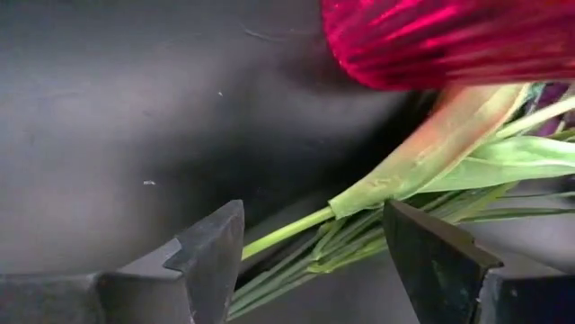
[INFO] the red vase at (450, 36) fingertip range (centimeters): 6.9
